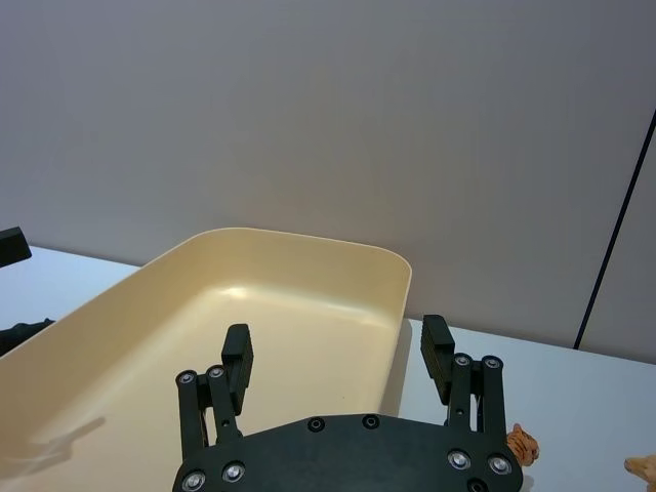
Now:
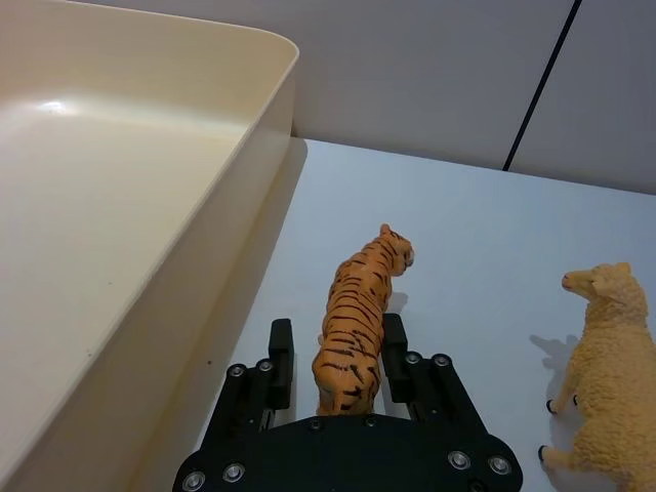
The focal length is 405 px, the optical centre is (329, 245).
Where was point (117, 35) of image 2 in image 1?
[282, 247]
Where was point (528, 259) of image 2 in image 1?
[605, 435]
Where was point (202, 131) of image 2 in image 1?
[333, 312]
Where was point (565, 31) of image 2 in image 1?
[610, 252]
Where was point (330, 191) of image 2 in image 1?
hidden
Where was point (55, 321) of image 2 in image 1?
hidden
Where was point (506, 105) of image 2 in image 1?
[571, 299]
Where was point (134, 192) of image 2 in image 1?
[292, 362]
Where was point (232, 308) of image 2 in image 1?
hidden
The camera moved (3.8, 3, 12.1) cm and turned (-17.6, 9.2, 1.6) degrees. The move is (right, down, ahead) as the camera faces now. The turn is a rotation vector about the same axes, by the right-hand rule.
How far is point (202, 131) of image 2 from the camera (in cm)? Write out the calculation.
Match in image 1: (333, 312)
Lens distortion: small
Corrected for the turn = (333, 312) rotated by (17.6, -9.2, -1.6) degrees = (267, 187)
Disparity in x = 267 - 202 = 65 px
Pixels from centre = 267 - 329 = -62 px
Depth = (focal length * move right - pixels from centre * move ahead) / disparity = (405 * 3.8 - (-62) * 12.1) / 65 = (1539 - (-750.2)) / 65 = 2289.2 / 65 = 35.2 cm
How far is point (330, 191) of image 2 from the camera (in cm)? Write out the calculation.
Match in image 1: hidden, so can't triangulate
Depth by eye ≈ 30.4 cm
